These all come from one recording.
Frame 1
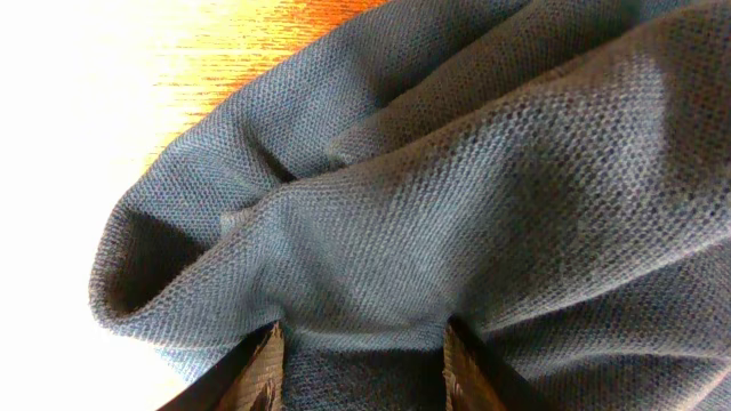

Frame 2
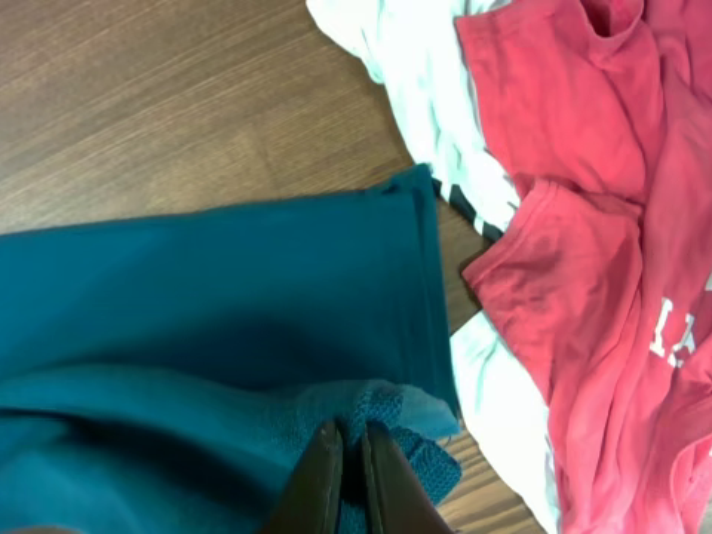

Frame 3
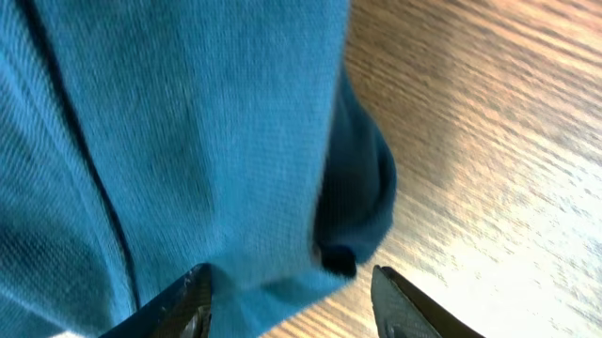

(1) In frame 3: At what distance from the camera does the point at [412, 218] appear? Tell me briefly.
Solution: Around 11.6 cm.
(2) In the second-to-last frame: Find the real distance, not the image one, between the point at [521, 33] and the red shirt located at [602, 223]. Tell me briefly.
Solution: It comes to 13.3 cm.
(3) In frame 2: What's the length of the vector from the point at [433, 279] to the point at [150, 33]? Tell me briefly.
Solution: They're about 28.7 cm apart.
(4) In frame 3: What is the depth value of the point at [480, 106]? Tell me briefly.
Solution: Close to 9.9 cm.
